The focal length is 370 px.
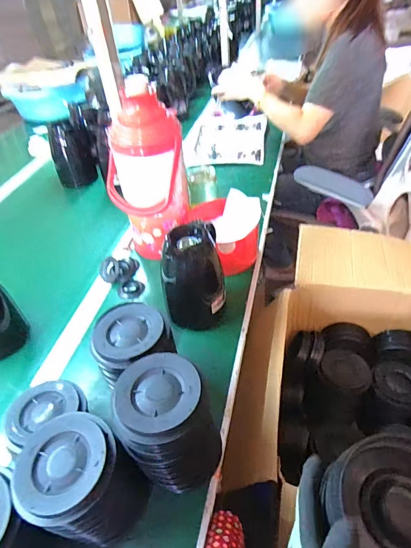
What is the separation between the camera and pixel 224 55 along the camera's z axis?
179.3 centimetres

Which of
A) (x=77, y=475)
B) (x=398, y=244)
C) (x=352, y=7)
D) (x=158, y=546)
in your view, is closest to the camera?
(x=77, y=475)

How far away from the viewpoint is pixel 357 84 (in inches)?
44.79

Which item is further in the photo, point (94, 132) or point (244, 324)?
point (94, 132)

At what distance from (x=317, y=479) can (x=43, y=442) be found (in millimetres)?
330

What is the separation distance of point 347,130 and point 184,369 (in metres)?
1.054

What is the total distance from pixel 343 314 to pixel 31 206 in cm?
99.3

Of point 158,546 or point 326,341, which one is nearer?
point 158,546

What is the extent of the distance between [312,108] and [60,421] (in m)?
1.077

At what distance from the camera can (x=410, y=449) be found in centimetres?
36.5

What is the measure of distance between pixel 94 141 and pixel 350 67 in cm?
80.9

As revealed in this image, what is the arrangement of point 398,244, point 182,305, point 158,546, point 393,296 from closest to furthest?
point 158,546 < point 182,305 < point 393,296 < point 398,244

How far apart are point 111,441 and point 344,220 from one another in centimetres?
116.8

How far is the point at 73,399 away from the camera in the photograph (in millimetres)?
585

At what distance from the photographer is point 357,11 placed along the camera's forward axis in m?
1.079

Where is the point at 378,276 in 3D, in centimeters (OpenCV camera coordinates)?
(40.9, 0.6, 87.8)

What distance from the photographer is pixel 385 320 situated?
2.956 feet

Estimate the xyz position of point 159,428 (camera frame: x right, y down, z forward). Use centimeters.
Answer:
(-5.5, 18.3, 43.9)

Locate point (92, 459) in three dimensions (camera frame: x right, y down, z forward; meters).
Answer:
(-0.133, 0.218, 0.435)

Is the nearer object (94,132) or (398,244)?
(398,244)

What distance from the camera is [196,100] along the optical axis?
1.729 metres

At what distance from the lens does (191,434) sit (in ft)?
1.884

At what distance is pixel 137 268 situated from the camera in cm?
93.6
